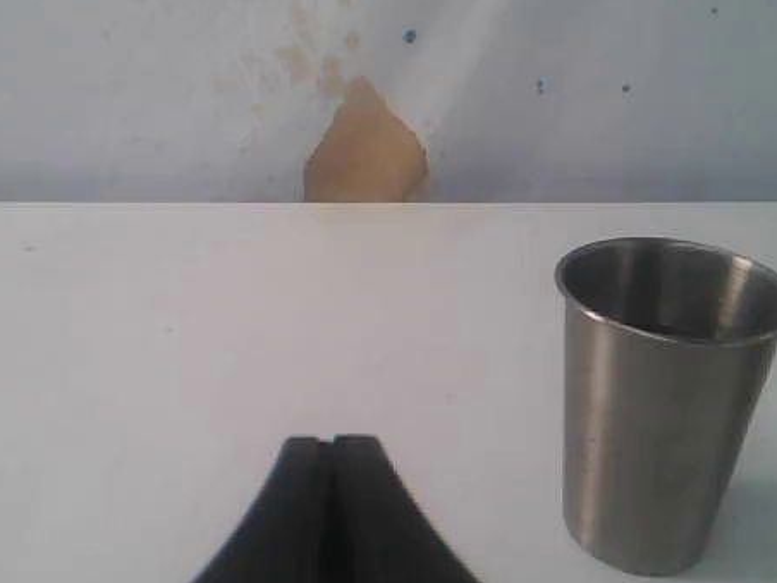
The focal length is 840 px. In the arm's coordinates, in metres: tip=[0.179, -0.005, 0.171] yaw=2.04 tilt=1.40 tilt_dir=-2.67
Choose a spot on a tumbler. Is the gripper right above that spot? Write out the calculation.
Tumbler: at (669, 399)
Where the gripper would land: below the picture
Gap right in the picture ≈ 0.126 m
Gap up in the picture ≈ 0.155 m
Picture right, in the arm's axes = (cos(yaw), sin(yaw)) = (cos(2.04), sin(2.04)) = (-0.452, 0.892)
Picture up, in the arm's axes = (-sin(yaw), cos(yaw)) = (-0.892, -0.452)
Move = gap right × picture right + gap up × picture up = 0.126 × (-0.452, 0.892) + 0.155 × (-0.892, -0.452) = (-0.195, 0.042) m
Goal = tip + move = (0.179, -0.005) + (-0.195, 0.042) = (-0.016, 0.037) m
Length of the move = √((-0.195)² + 0.042²) = 0.199 m
Lined up (within 0.02 m)? 0.199 ≥ 0.02, so no
